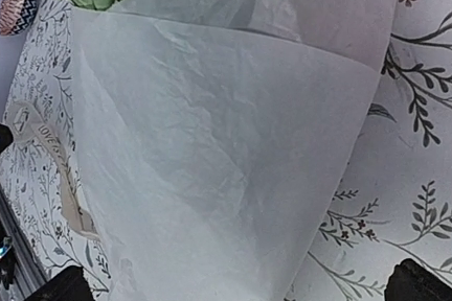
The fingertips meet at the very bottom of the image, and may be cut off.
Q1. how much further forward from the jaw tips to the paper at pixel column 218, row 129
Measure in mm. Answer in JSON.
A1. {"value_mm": 46}

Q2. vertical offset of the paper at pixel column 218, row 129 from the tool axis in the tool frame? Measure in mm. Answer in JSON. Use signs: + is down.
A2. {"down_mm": -27}

